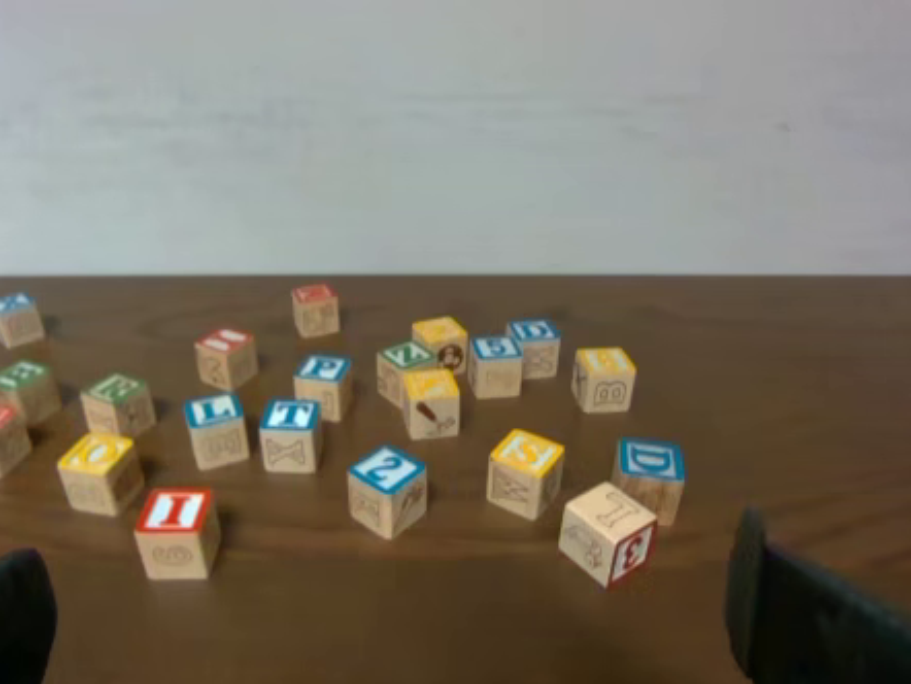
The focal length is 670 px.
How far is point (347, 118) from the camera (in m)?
0.557
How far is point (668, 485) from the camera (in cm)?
32.9
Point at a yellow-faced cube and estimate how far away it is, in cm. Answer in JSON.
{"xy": [526, 462], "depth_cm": 34.1}
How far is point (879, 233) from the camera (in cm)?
59.4
